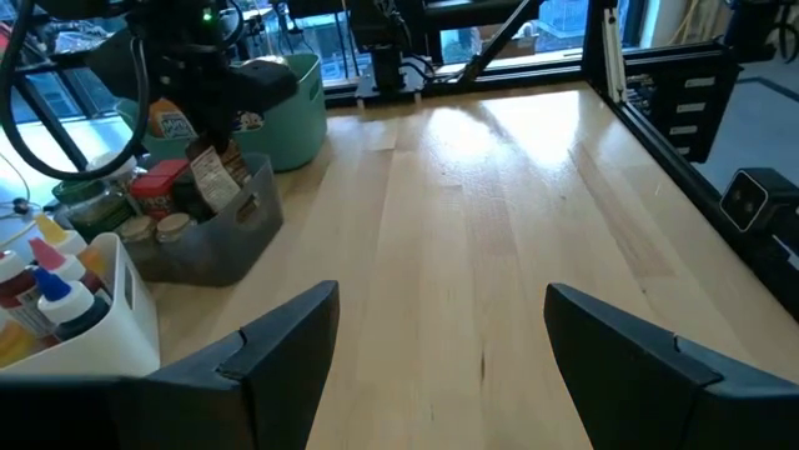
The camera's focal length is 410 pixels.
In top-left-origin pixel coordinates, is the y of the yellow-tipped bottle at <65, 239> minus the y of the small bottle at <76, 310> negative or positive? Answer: negative
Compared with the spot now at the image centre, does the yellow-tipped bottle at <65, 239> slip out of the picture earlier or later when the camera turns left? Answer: later
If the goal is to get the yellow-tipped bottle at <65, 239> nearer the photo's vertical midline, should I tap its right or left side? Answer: left
